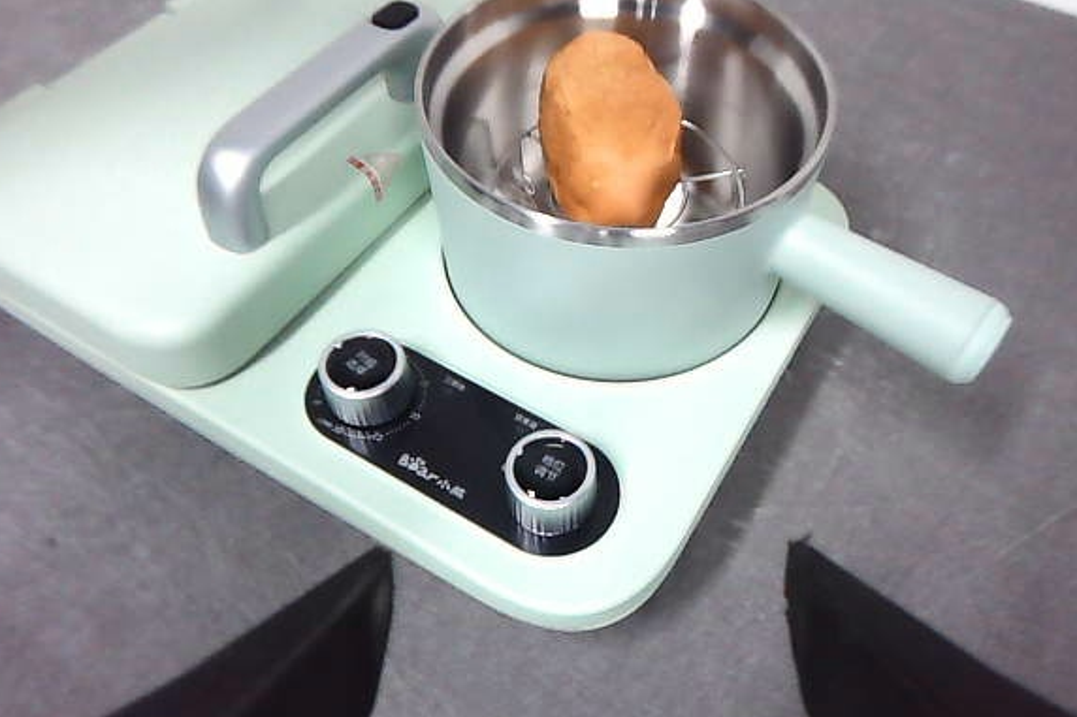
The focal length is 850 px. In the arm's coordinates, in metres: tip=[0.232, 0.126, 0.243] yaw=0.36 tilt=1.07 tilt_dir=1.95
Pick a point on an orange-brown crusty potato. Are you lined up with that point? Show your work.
Orange-brown crusty potato: pixel (610, 127)
Going straight down, the gripper lands: below the picture
Gap right in the picture ≈ 0.005 m
Gap up in the picture ≈ 0.210 m
Picture right, in the arm's axes = (cos(yaw), sin(yaw)) = (cos(0.36), sin(0.36)) = (0.936, 0.352)
Picture up, in the arm's axes = (-sin(yaw), cos(yaw)) = (-0.352, 0.936)
Move = gap right * picture right + gap up * picture up = 0.005 * (0.936, 0.352) + 0.210 * (-0.352, 0.936) = (-0.069, 0.198) m
Goal = tip + move = (0.232, 0.126) + (-0.069, 0.198) = (0.163, 0.324) m
Length of the move = sqrt((-0.069)^2 + 0.198^2) = 0.210 m
Lined up (within 0.02 m)? 0.210 >= 0.02, so no
